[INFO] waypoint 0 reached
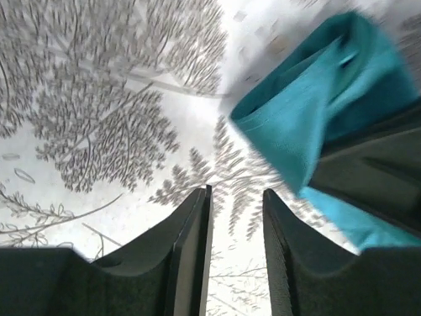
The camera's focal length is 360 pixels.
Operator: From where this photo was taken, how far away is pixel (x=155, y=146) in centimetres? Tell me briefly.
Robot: Pixel (x=155, y=146) sits about 17.4 centimetres away.
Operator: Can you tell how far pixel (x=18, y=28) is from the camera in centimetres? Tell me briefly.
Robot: The depth is 14.2 centimetres.
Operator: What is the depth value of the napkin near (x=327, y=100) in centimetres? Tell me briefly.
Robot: Approximately 16.4 centimetres.
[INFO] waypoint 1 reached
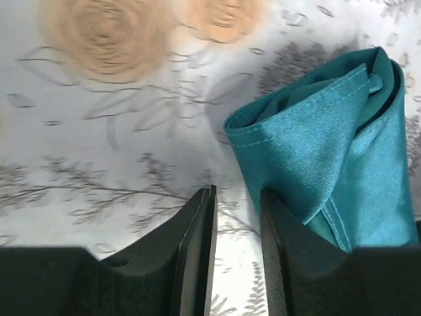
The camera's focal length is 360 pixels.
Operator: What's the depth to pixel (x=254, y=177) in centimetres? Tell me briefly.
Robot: 13.8 centimetres from the camera.
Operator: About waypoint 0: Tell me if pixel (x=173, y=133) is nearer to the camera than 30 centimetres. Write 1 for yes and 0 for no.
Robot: 1
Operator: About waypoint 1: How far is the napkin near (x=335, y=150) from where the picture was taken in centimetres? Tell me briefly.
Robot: The camera is 13.3 centimetres from the napkin near (x=335, y=150).
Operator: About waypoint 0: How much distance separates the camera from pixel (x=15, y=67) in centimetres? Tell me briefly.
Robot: Roughly 14.6 centimetres from the viewpoint.
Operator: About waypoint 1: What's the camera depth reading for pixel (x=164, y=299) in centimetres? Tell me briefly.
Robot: 6.3 centimetres or so.
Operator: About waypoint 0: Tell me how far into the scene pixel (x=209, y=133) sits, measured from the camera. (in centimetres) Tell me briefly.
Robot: Pixel (x=209, y=133) sits about 18.1 centimetres away.
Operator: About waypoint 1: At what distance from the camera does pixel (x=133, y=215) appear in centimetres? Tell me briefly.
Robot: Its depth is about 14.2 centimetres.
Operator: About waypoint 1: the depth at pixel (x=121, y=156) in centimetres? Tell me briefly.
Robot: It's 13.2 centimetres away.
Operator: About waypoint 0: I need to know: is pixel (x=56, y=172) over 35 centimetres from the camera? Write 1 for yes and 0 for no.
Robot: 0
